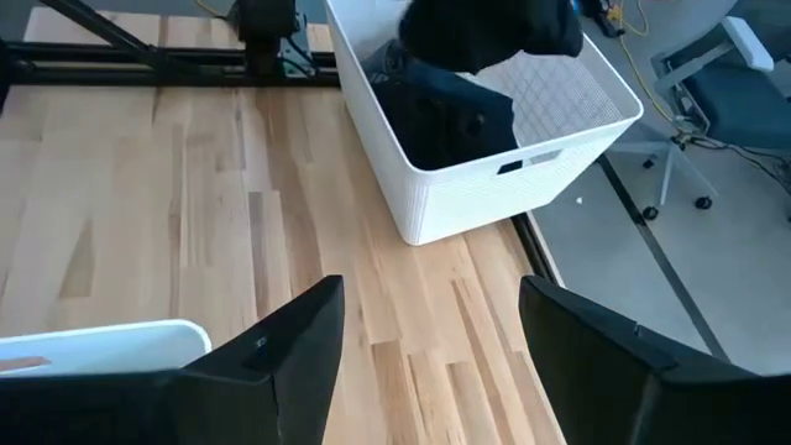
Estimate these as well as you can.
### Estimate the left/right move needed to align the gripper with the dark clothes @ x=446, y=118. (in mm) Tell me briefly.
Something like 48 mm right.

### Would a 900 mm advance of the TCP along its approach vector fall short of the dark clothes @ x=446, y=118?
nope

